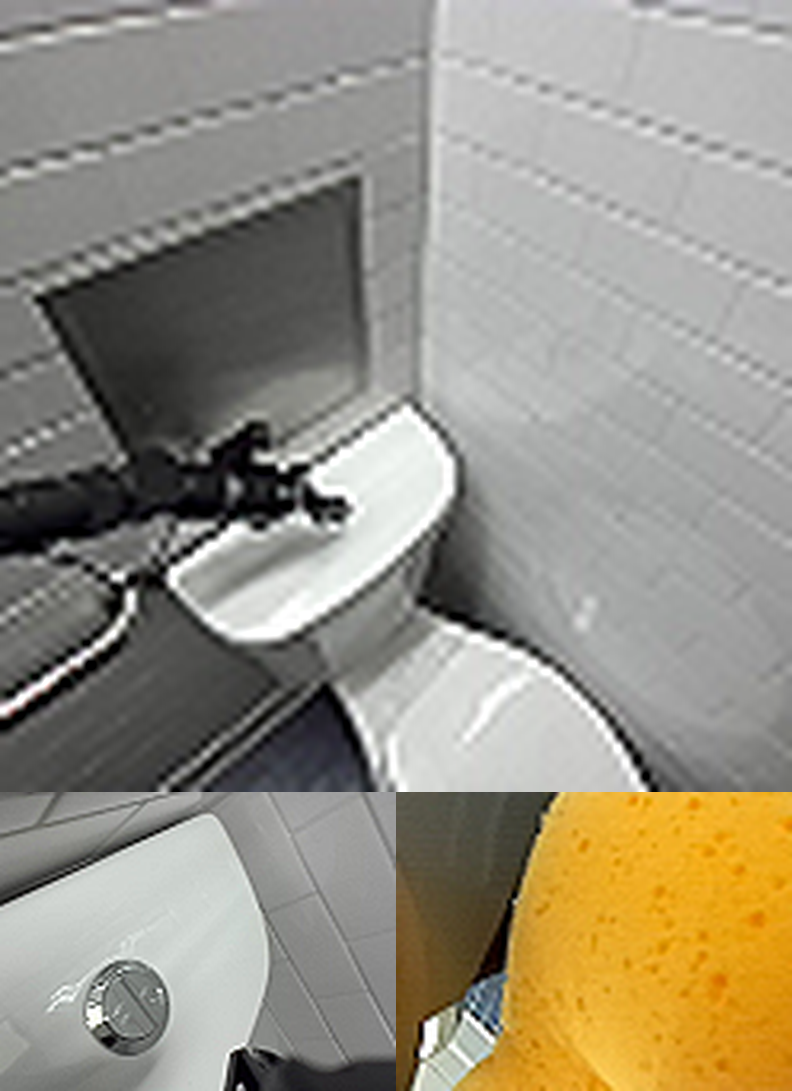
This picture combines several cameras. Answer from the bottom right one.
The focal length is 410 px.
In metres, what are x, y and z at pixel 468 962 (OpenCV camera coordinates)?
(-0.043, 0.007, 0.144)

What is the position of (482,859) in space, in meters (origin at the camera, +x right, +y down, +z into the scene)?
(-0.040, -0.029, 0.150)

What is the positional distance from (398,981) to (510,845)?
0.079 metres

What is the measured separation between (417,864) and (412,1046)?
0.195 ft

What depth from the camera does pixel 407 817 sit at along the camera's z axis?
130 millimetres

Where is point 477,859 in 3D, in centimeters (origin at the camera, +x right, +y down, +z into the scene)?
(-4.1, -2.9, 14.8)

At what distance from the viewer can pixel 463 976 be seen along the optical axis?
5.67 inches

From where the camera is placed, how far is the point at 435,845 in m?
0.136

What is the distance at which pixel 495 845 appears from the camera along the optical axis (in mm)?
155

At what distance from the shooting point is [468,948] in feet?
0.475

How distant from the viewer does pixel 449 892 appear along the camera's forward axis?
0.456 feet

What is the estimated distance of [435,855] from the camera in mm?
136

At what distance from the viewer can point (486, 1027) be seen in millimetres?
1064

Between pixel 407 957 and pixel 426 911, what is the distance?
0.038 meters

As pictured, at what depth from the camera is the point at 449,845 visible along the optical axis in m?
0.140
